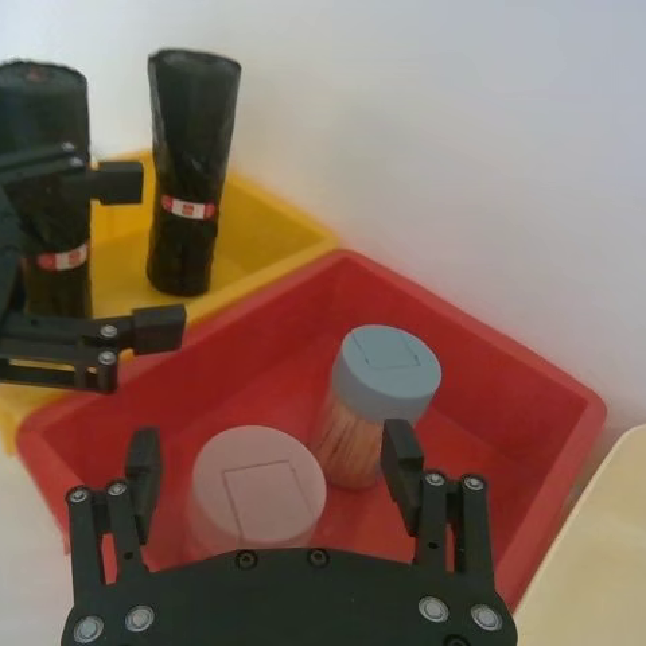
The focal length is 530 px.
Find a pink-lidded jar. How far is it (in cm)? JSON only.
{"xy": [256, 491], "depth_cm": 18.4}
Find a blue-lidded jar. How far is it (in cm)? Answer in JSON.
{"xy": [388, 390], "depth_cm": 23.5}
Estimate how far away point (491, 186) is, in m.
0.302
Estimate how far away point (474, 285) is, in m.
0.330
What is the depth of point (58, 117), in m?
0.228
